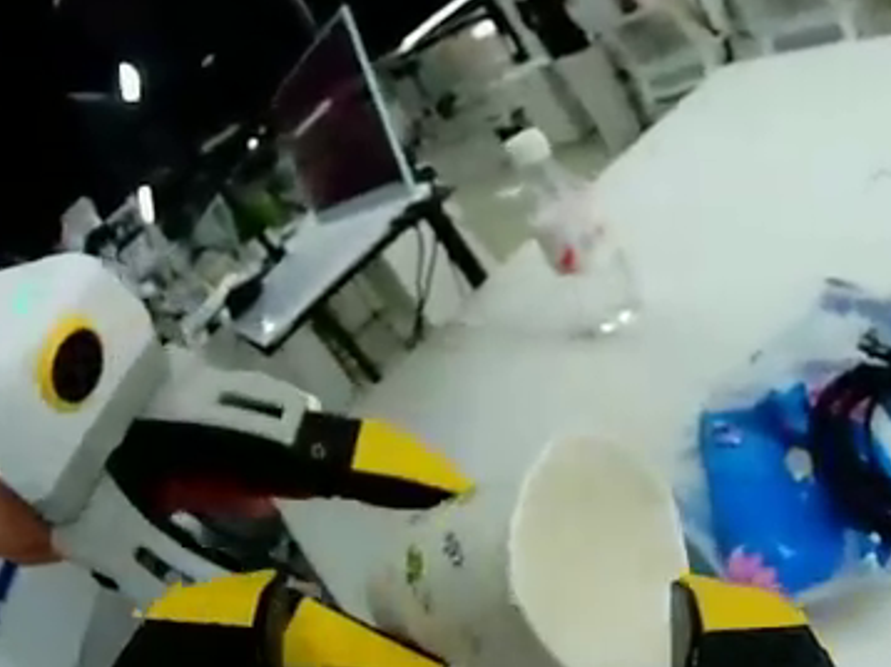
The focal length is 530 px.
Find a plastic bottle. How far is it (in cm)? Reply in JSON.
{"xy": [576, 240], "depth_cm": 39.7}
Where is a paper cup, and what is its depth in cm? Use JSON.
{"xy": [543, 581], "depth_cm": 10.3}
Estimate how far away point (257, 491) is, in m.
0.190
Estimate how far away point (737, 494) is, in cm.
22.6
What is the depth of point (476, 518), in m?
0.121
